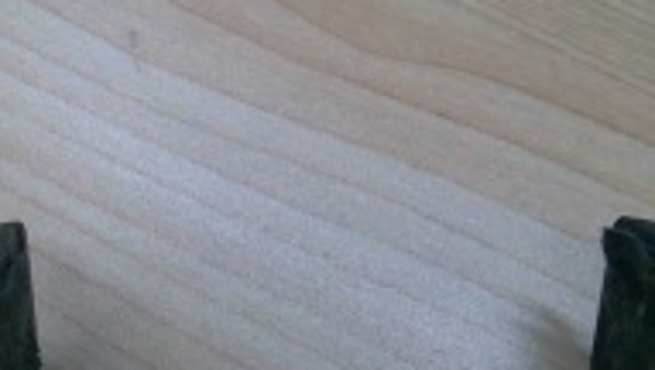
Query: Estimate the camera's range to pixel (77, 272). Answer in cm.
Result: Estimated at 10.7 cm.
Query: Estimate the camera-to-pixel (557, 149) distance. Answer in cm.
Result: Roughly 12.7 cm from the viewpoint.
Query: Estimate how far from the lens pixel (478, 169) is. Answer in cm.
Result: About 12.4 cm from the camera.
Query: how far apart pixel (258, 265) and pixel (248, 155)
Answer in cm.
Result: I'd say 2.0 cm.
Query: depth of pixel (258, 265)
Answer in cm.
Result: 11.1 cm.
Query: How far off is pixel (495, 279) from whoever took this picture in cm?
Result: It's 11.4 cm away.
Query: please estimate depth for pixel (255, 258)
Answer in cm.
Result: 11.1 cm or so.
